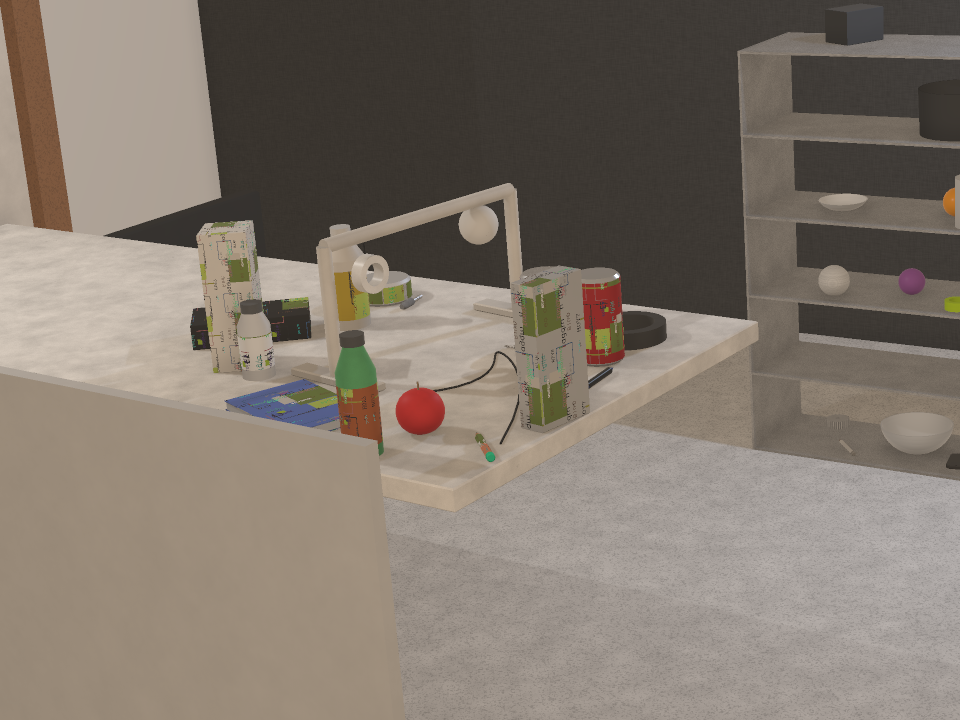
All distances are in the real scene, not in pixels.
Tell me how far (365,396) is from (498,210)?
10.855 feet

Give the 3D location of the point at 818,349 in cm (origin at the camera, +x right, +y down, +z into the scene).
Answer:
(77.0, -2.4, 441.7)

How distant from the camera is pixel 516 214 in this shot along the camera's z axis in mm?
2810

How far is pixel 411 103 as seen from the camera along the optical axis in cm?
564.9

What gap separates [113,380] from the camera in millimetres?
2719

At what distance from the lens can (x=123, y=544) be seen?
2.381m

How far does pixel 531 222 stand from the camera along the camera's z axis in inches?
217.84

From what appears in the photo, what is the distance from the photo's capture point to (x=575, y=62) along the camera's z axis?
17.359 ft

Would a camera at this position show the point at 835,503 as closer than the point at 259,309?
No

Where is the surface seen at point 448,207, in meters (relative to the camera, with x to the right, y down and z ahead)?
(-0.044, -0.213, 2.712)

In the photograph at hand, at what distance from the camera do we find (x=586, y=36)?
5.247 m

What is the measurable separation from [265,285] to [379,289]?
0.552 m

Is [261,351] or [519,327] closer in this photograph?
[519,327]

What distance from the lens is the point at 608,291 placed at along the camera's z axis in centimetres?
257.5

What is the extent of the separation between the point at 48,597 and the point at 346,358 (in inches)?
21.35

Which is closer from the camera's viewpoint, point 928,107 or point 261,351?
point 261,351

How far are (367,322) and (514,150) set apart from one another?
2.686 metres

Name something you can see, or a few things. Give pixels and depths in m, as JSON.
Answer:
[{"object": "box", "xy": [550, 348], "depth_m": 2.362}]
